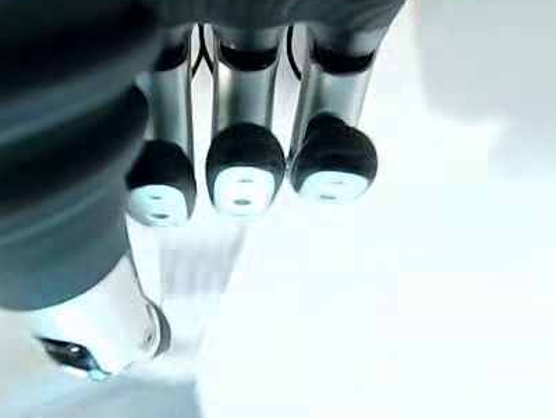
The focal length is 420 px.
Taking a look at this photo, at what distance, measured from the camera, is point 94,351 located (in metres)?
0.11

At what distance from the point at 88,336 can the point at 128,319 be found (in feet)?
0.04

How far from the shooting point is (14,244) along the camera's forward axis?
6.2 centimetres

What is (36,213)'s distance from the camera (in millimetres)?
58

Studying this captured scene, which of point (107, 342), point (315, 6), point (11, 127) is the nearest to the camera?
point (11, 127)

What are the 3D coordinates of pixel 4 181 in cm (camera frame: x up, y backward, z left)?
(0.4, -5.5, 3.8)

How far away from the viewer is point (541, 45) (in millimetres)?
232

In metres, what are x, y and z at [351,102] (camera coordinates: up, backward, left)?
(0.029, -0.126, -0.019)

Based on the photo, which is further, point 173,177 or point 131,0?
point 173,177

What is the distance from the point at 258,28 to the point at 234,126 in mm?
54

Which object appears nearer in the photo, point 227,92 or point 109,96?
point 109,96

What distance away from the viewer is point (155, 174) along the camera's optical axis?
0.12 meters

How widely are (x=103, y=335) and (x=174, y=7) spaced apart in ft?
0.28

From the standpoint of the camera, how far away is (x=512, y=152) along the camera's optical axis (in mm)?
258

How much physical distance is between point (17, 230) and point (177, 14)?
0.04m

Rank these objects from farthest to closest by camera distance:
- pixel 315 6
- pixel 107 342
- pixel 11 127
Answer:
pixel 107 342, pixel 315 6, pixel 11 127

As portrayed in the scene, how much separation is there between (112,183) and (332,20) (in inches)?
1.96

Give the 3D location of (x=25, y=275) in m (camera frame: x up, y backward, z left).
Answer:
(-0.012, -0.073, 0.048)

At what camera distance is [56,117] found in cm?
5.4

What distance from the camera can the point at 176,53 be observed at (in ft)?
0.39

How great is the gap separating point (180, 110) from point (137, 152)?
62 mm

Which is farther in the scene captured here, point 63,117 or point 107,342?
point 107,342

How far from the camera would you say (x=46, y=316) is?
0.09 metres
